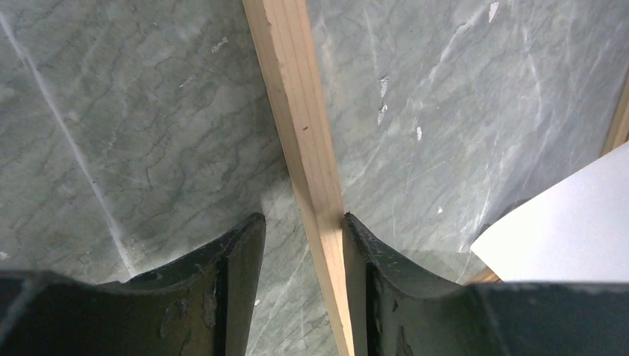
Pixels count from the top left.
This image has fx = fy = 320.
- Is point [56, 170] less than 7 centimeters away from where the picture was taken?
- nope
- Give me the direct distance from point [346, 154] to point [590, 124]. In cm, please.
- 25.8 centimeters
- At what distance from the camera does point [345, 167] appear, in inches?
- 6.5 inches
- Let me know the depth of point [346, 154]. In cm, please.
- 16.1 centimeters
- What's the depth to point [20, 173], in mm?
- 101 millimeters
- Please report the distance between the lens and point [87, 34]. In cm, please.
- 9.5 centimeters
